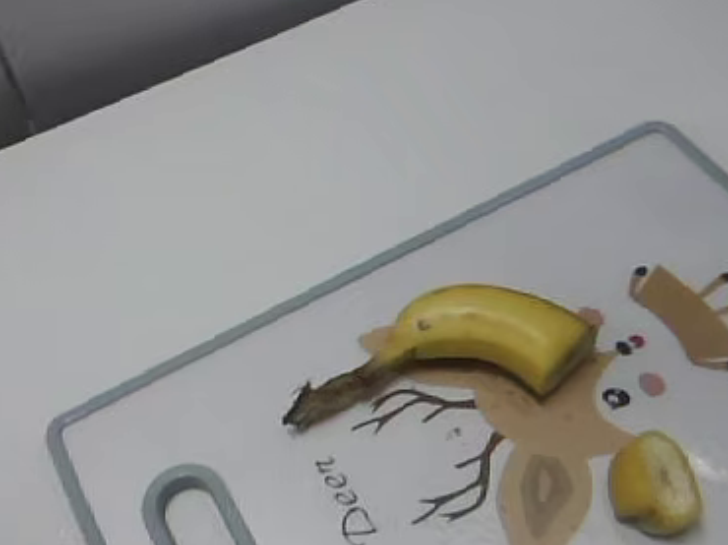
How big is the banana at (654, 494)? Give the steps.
Real size ~ 4.0 cm
Edge pixels: (633, 442), (671, 535)
Apparent size = sqrt((671 - 633)**2 + (535 - 442)**2) = 100 px
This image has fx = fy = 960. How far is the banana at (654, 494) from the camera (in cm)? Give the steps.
Depth = focal length * real size / apparent size = 960 * 4.0 / 100 = 38.4 cm
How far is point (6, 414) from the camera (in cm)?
48.9
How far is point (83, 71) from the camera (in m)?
0.616
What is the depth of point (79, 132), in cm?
59.3
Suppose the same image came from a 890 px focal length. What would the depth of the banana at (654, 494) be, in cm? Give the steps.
Depth = focal length * real size / apparent size = 890 * 4.0 / 100 = 35.6 cm
